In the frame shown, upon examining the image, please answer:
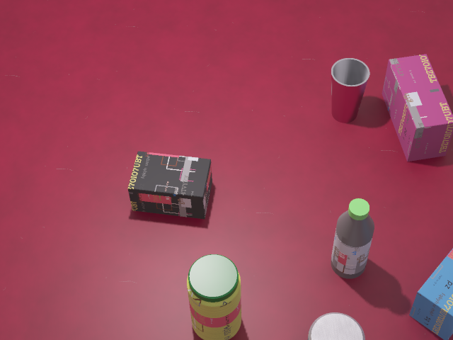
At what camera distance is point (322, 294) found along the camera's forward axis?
4.303 ft

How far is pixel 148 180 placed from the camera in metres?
1.366

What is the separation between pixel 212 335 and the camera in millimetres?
1240

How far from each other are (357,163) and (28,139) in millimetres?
598

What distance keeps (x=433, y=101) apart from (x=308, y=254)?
344 millimetres

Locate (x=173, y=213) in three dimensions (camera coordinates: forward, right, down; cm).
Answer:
(139.9, -9.0, 7.4)

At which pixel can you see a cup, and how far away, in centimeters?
(347, 94), 143.8 centimeters

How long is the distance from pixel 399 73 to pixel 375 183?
0.656ft

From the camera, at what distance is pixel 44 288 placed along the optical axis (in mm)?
1329

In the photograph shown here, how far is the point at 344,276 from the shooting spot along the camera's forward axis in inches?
52.12

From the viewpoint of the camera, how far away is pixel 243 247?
1365mm

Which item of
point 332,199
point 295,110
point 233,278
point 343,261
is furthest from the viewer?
point 295,110

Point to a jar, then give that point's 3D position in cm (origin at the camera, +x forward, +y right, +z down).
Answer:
(214,297), at (114.9, -1.6, 17.8)

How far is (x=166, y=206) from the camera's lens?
4.540 feet

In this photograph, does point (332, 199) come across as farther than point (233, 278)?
Yes

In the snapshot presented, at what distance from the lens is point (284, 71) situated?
1592mm

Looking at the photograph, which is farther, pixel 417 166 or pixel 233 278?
pixel 417 166

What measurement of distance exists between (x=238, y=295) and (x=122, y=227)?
0.971 ft

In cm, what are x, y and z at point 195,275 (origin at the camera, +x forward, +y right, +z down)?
(116.8, -4.4, 15.0)
